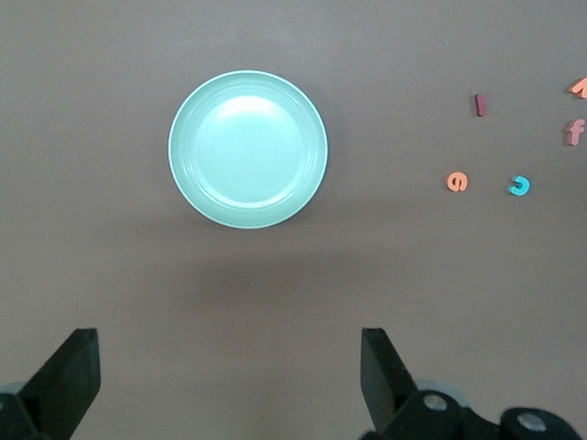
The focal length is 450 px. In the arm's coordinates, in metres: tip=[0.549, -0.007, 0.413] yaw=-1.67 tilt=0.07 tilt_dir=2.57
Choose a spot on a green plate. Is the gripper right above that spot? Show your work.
Green plate: at (248, 150)
Spot straight below the gripper: (262, 168)
Offset right in the image ~ -0.017 m
Offset up in the image ~ 0.023 m
Image right, in the arm's axes = (cos(yaw), sin(yaw)) = (cos(-1.67), sin(-1.67)) = (-0.099, -0.995)
Image up, in the arm's axes = (-sin(yaw), cos(yaw)) = (0.995, -0.099)
Move = offset right * image right + offset up * image up = -0.017 * (-0.099, -0.995) + 0.023 * (0.995, -0.099) = (0.025, 0.015) m
Goal = tip + move = (0.549, -0.007) + (0.025, 0.015) = (0.574, 0.008) m
Length of the move = sqrt(0.025**2 + 0.015**2) = 0.029 m
Lined up (within 0.02 m)? 0.029 >= 0.02, so no
